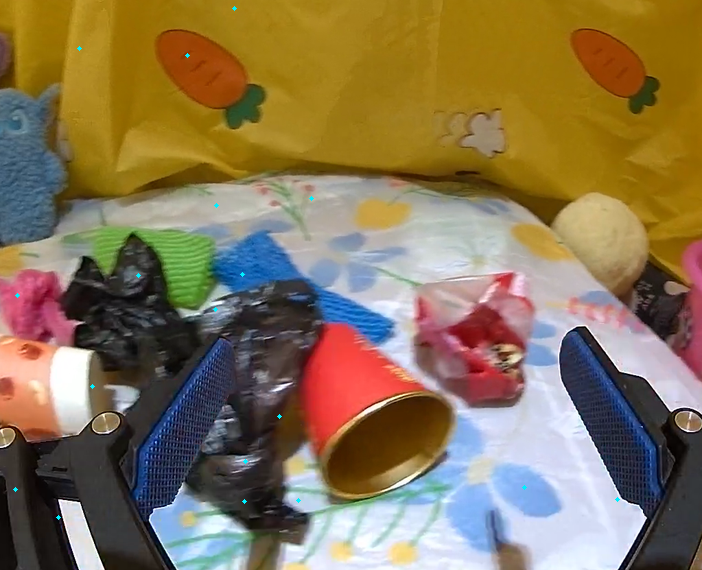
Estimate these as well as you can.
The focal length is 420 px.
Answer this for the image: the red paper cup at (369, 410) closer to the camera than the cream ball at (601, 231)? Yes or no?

yes

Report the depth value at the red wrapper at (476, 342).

About 25 centimetres.

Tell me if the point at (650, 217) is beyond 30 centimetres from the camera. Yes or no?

yes

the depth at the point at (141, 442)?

7 centimetres.

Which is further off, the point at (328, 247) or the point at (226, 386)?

The point at (328, 247).

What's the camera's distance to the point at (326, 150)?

Depth: 49 centimetres.

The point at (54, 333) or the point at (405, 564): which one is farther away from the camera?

That's the point at (54, 333).

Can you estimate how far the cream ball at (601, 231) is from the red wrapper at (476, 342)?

Roughly 31 centimetres.

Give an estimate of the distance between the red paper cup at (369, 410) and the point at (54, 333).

Straight line: 23 centimetres.

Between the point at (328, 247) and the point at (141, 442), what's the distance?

That's roughly 36 centimetres.

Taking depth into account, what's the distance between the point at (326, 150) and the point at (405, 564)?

Roughly 44 centimetres.

